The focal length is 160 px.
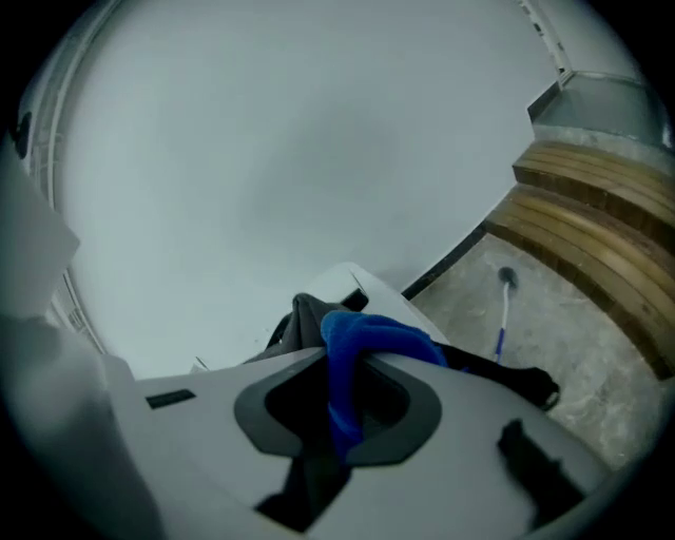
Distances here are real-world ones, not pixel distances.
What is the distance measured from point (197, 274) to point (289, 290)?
1.468 ft

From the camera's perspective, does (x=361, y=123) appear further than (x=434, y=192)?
No

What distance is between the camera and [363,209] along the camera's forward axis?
1.779ft

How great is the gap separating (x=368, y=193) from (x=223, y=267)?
65.5 centimetres

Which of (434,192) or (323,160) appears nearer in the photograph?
(323,160)

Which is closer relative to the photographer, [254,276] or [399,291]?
[254,276]

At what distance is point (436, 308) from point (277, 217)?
2.672 ft

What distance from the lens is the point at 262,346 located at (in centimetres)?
87.4

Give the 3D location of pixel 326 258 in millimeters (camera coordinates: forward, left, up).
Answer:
(626, 62, 48)

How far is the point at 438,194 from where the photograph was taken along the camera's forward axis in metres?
0.538

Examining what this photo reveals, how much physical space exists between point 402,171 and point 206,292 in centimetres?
100.4

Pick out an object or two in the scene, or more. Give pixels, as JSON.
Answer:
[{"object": "cloth", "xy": [375, 336]}]

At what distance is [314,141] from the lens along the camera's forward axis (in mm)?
409

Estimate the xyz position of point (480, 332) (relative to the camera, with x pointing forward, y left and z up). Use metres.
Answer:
(0.508, -0.569, -0.255)

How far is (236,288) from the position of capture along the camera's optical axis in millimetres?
648

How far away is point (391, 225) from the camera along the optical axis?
58.7 centimetres

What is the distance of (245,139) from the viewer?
1.213 ft

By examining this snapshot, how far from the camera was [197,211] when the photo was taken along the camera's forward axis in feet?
1.491
